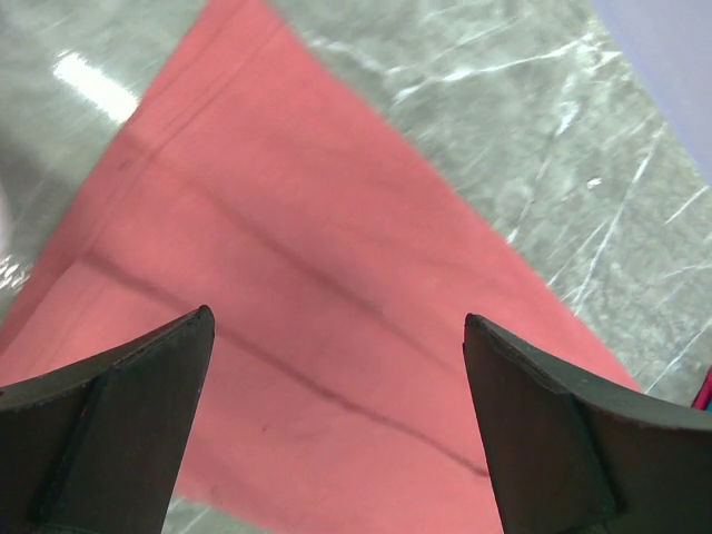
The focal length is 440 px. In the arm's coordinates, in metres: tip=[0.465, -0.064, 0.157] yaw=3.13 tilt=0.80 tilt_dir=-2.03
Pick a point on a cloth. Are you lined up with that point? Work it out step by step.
Cloth: pixel (279, 323)
Going straight down, the gripper lands at: (257, 260)
Offset right in the picture ~ 0.013 m
Offset up in the picture ~ -0.043 m
Picture right, in the arm's axes = (cos(yaw), sin(yaw)) = (cos(3.13), sin(3.13)) = (-1.000, 0.012)
Picture up, in the arm's axes = (-sin(yaw), cos(yaw)) = (-0.012, -1.000)
Move = offset right * picture right + offset up * picture up = 0.013 * (-1.000, 0.012) + (-0.043) * (-0.012, -1.000) = (-0.012, 0.043) m
Target = tip + move = (0.465, -0.064) + (-0.012, 0.043) = (0.453, -0.021) m
Distance to move = sqrt((-0.012)**2 + 0.043**2) = 0.045 m
Lined up (within 0.02 m)? 0.045 >= 0.02, so no
